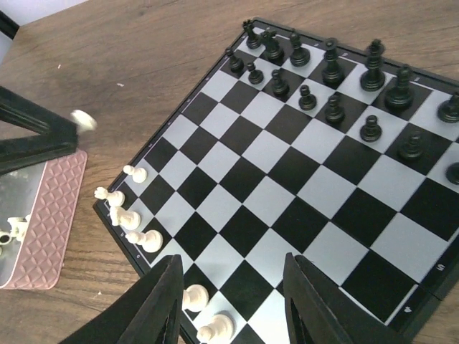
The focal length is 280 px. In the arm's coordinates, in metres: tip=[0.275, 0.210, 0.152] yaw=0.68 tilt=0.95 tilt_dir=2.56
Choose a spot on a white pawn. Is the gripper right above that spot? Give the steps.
White pawn: pixel (139, 173)
Going straight down, the gripper lands at: (300, 289)
Offset right in the picture ≈ -0.147 m
Offset up in the picture ≈ 0.110 m
Picture right, in the arm's axes = (cos(yaw), sin(yaw)) = (cos(0.68), sin(0.68)) = (0.778, 0.629)
Picture up, in the arm's axes = (-sin(yaw), cos(yaw)) = (-0.629, 0.778)
Move = offset right × picture right + offset up × picture up = -0.147 × (0.778, 0.629) + 0.110 × (-0.629, 0.778) = (-0.184, -0.007) m
New position = tip + move = (0.275, 0.210) + (-0.184, -0.007) = (0.091, 0.203) m
Length of the move = √((-0.184)² + (-0.007)²) = 0.184 m
Lined up (within 0.02 m)? 0.184 ≥ 0.02, so no
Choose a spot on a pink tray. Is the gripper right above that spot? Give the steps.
Pink tray: pixel (41, 251)
Going straight down, the gripper lands at: (300, 289)
Offset right in the picture ≈ -0.262 m
Offset up in the picture ≈ 0.040 m
Picture right, in the arm's axes = (cos(yaw), sin(yaw)) = (cos(0.68), sin(0.68)) = (0.778, 0.629)
Picture up, in the arm's axes = (-sin(yaw), cos(yaw)) = (-0.629, 0.778)
Move = offset right × picture right + offset up × picture up = -0.262 × (0.778, 0.629) + 0.040 × (-0.629, 0.778) = (-0.229, -0.134) m
New position = tip + move = (0.275, 0.210) + (-0.229, -0.134) = (0.046, 0.076) m
Length of the move = √((-0.229)² + (-0.134)²) = 0.265 m
Lined up (within 0.02 m)? 0.265 ≥ 0.02, so no
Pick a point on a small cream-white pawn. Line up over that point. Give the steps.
Small cream-white pawn: pixel (150, 240)
Going straight down, the gripper lands at: (300, 289)
Offset right in the picture ≈ -0.122 m
Offset up in the picture ≈ 0.041 m
Picture right, in the arm's axes = (cos(yaw), sin(yaw)) = (cos(0.68), sin(0.68)) = (0.778, 0.629)
Picture up, in the arm's axes = (-sin(yaw), cos(yaw)) = (-0.629, 0.778)
Move = offset right × picture right + offset up × picture up = -0.122 × (0.778, 0.629) + 0.041 × (-0.629, 0.778) = (-0.121, -0.045) m
New position = tip + move = (0.275, 0.210) + (-0.121, -0.045) = (0.154, 0.165) m
Length of the move = √((-0.121)² + (-0.045)²) = 0.129 m
Lined up already (within 0.02 m)? 0.129 ≥ 0.02, so no
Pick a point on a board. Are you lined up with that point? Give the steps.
Board: pixel (254, 180)
Going straight down, the gripper lands at: (300, 289)
Offset right in the picture ≈ -0.029 m
Offset up in the picture ≈ 0.087 m
Picture right, in the arm's axes = (cos(yaw), sin(yaw)) = (cos(0.68), sin(0.68)) = (0.778, 0.629)
Picture up, in the arm's axes = (-sin(yaw), cos(yaw)) = (-0.629, 0.778)
Move = offset right × picture right + offset up × picture up = -0.029 × (0.778, 0.629) + 0.087 × (-0.629, 0.778) = (-0.077, 0.049) m
New position = tip + move = (0.275, 0.210) + (-0.077, 0.049) = (0.198, 0.259) m
Length of the move = √((-0.077)² + 0.049²) = 0.091 m
Lined up (within 0.02 m)? 0.091 ≥ 0.02, so no
